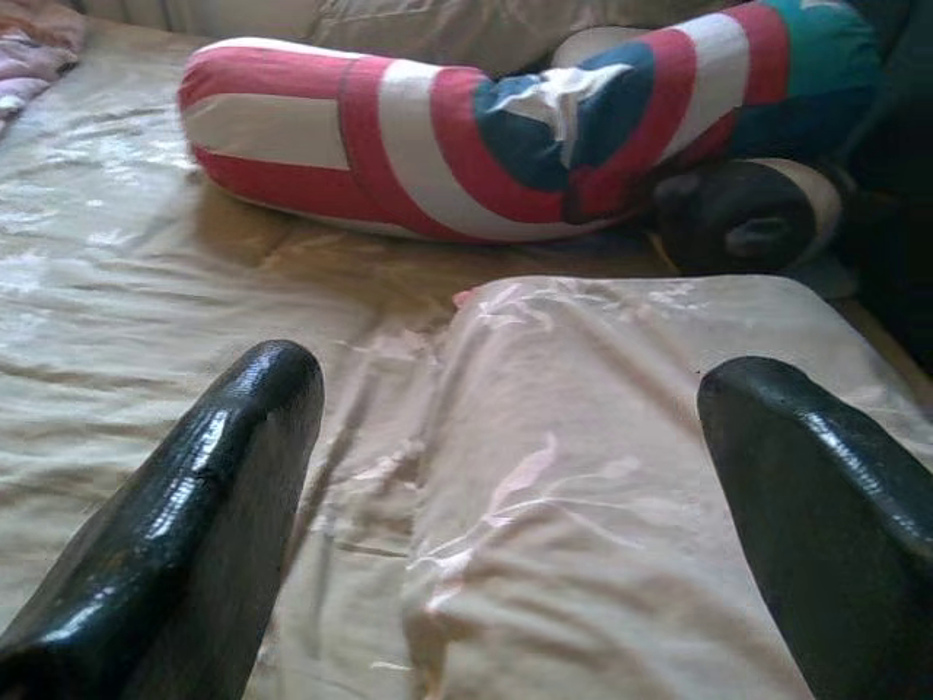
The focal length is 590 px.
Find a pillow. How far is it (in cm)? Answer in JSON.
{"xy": [376, 145], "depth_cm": 65.7}
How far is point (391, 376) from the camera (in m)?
0.59
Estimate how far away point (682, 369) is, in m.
0.47
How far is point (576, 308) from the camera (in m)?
0.52
